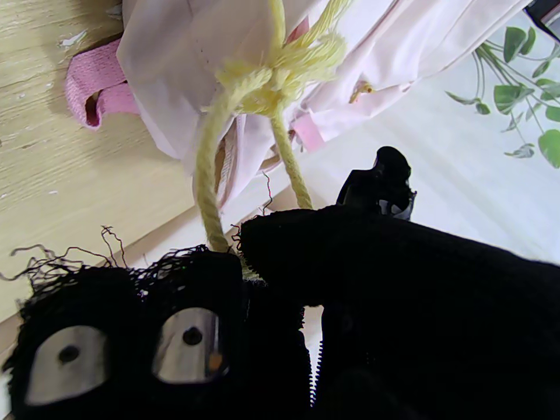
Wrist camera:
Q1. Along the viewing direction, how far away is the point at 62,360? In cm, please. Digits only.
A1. 6.7

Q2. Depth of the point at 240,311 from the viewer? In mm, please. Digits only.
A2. 82

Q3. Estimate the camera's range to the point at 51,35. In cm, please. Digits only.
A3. 14.8

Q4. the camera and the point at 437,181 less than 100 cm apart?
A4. yes

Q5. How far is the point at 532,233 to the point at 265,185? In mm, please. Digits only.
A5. 550

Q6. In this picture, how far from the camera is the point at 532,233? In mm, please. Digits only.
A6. 665

